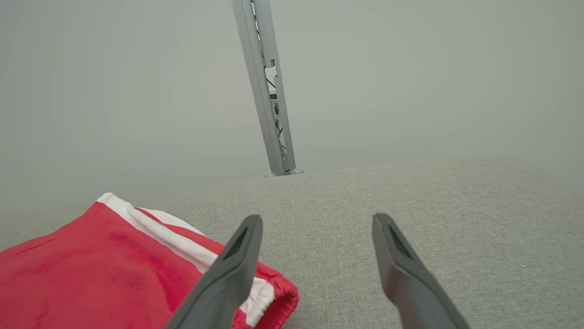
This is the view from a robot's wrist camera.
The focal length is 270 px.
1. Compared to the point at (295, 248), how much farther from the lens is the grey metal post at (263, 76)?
By about 15.4 inches.
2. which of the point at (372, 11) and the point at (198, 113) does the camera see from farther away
The point at (198, 113) is further.
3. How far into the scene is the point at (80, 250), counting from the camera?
Somewhere near 10.5 inches.
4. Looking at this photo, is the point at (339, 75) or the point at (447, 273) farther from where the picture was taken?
The point at (339, 75), I'd say.
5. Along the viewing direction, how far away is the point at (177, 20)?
Roughly 23.6 inches.
